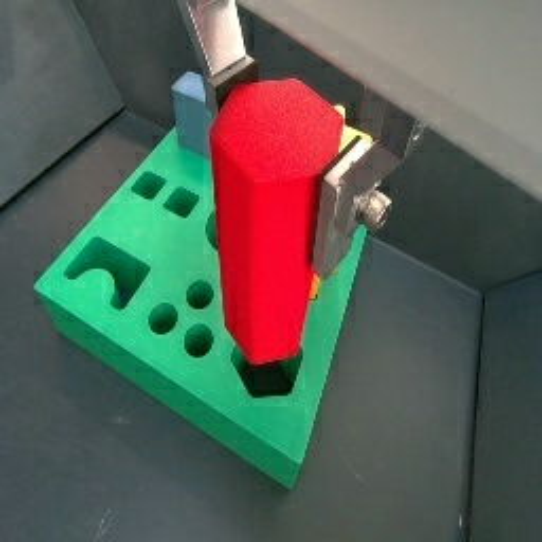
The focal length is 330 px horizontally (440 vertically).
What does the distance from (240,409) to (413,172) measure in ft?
0.805

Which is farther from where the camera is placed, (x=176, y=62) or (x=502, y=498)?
(x=176, y=62)

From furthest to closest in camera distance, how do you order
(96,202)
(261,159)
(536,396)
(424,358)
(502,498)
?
1. (96,202)
2. (424,358)
3. (536,396)
4. (502,498)
5. (261,159)

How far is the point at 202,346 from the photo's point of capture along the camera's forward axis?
0.271 metres

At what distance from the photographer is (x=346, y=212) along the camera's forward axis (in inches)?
4.73

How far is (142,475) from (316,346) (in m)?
0.148

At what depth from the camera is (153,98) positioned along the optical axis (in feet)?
1.460

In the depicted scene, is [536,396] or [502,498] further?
[536,396]

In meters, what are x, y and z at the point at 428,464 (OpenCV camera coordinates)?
(0.131, 0.117, 0.263)

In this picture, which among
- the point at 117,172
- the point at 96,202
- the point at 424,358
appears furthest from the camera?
the point at 117,172

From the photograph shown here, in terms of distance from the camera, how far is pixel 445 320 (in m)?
0.333

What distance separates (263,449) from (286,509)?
0.046 m

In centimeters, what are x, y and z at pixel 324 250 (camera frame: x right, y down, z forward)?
(2.4, -0.6, 13.1)

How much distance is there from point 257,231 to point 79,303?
190mm

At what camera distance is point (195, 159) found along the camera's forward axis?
0.348m

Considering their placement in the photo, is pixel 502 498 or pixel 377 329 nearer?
pixel 502 498

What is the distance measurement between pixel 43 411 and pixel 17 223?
0.589 feet

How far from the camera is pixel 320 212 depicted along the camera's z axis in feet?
0.400

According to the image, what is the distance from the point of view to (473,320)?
33.5cm

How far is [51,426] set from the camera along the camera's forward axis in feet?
0.841

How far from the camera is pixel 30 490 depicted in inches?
9.23

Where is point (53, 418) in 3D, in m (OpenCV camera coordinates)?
(-0.167, 0.088, 0.259)

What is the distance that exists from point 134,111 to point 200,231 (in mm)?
254
